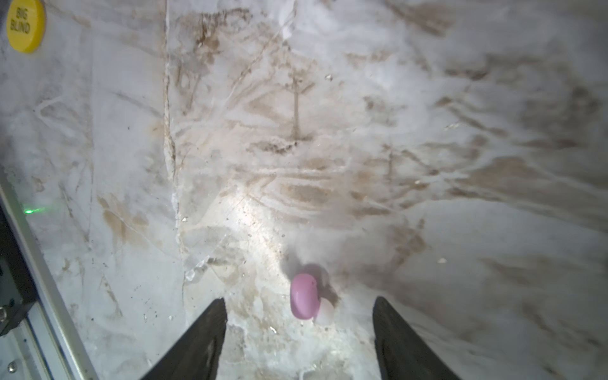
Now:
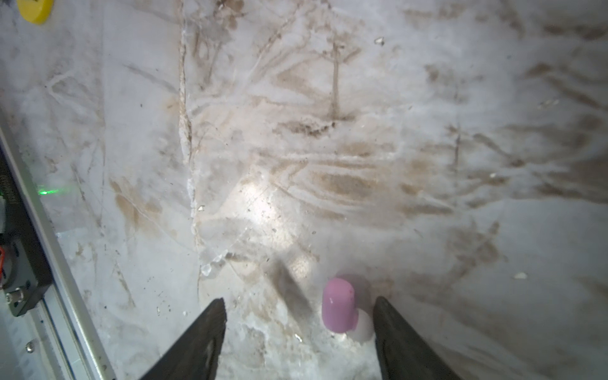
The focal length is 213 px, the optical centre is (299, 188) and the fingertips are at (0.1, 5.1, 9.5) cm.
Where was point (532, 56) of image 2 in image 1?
[438, 91]
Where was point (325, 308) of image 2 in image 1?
[294, 301]
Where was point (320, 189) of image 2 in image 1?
[287, 198]
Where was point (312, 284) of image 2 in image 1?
[283, 280]
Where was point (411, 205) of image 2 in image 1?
[359, 208]
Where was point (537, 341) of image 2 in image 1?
[457, 313]
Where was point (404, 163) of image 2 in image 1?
[352, 174]
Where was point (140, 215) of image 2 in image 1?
[127, 229]
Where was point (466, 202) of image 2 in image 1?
[399, 204]
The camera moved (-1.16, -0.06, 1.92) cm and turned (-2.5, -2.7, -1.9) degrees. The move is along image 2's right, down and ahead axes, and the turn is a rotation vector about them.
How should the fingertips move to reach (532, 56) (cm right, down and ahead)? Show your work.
Same point in image 1: (438, 91)
Lens distortion: small
Corrected for the turn = (438, 91) rotated by (2.5, 2.7, 1.9) degrees = (459, 81)
Disparity in x = 459 - 532 = -73 px
Pixels from centre = 459 - 299 = 160 px
Depth = (focal length * move right - pixels from centre * move ahead) / disparity = (213 * (-1.16) - 160 * 1.92) / (-73) = (-247.08 - 307.2) / (-73) = -554.28 / (-73) = 7.6 cm
Right of the camera: about 8.4 cm
Down from the camera: about -4.4 cm
From the fingertips = (right, down, depth) - fingertips = (8.4, -4.4, 7.6) - (0.1, 5.1, 9.5) = (8.3, -9.5, -1.9) cm
Would closing now pinch that exact spot? no
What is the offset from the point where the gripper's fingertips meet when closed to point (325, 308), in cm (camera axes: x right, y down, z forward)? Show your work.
Same point in image 1: (294, 301)
Lens distortion: small
Corrected for the turn = (294, 301) rotated by (2.5, 2.7, 1.9) degrees = (301, 289)
Disparity in x = 301 - 325 = -24 px
Pixels from centre = 301 - 299 = 2 px
Depth = (focal length * move right - pixels from centre * move ahead) / disparity = (213 * (-1.16) - 2 * 1.92) / (-24) = (-247.08 - 3.84) / (-24) = -250.92 / (-24) = 10.5 cm
Right of the camera: about 1.3 cm
Down from the camera: about 5.5 cm
From the fingertips = (right, down, depth) - fingertips = (1.3, 5.5, 10.5) - (0.1, 5.1, 9.5) = (1.2, 0.4, 1.0) cm
Would closing now pinch that exact spot? maybe
